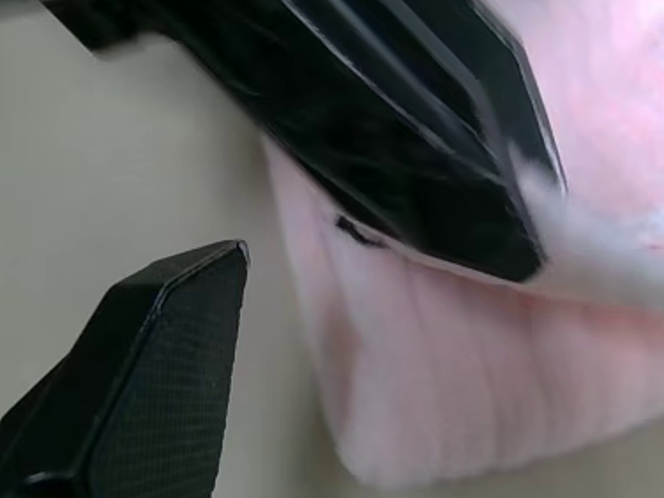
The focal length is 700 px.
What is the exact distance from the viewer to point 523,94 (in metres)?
0.109

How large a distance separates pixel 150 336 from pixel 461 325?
9.8cm

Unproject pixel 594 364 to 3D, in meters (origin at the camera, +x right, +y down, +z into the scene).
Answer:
(0.059, 0.026, 0.152)

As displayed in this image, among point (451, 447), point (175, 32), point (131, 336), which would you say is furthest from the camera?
point (451, 447)

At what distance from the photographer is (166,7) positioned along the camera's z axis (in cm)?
9.6

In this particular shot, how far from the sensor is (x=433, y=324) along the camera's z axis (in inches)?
6.17

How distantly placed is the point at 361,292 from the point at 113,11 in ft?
0.267

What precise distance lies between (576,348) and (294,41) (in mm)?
100

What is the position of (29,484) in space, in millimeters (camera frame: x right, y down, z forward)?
(-24, 19, 59)

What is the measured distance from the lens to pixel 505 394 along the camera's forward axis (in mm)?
150

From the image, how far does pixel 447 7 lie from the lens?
11.5 centimetres

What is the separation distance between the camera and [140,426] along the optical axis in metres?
0.068

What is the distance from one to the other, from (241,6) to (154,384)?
0.160ft

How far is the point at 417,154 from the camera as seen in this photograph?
91 mm

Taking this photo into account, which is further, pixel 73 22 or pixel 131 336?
pixel 73 22

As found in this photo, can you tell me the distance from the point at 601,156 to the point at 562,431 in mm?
64

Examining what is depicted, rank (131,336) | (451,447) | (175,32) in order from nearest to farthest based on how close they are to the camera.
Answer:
(131,336), (175,32), (451,447)

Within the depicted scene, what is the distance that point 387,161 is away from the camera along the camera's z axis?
94mm

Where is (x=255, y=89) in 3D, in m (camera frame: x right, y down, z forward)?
(-0.010, -0.022, 0.096)

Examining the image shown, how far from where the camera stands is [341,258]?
0.541ft

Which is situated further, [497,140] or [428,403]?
[428,403]

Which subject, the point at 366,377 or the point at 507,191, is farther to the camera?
the point at 366,377

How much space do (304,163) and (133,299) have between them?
34 mm
